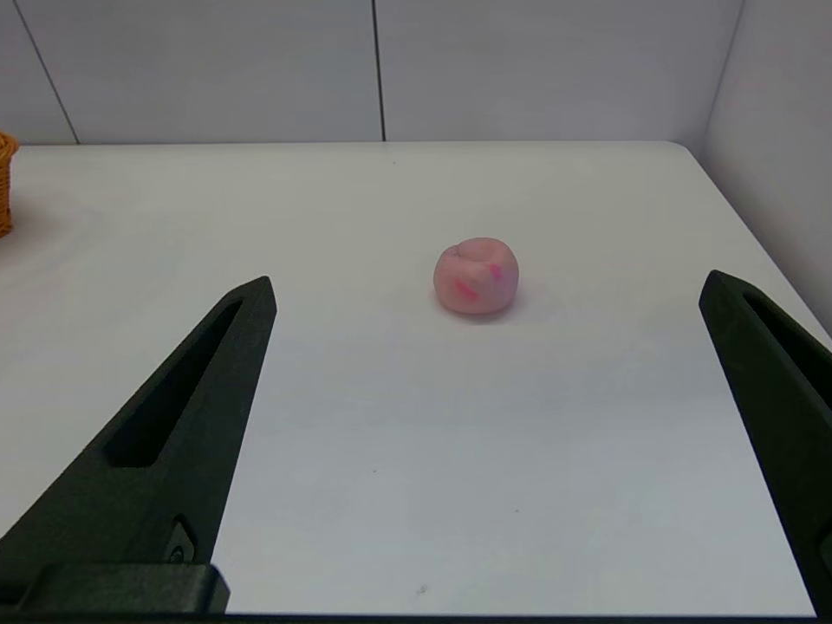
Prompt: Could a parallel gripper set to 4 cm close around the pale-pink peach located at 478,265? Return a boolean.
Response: false

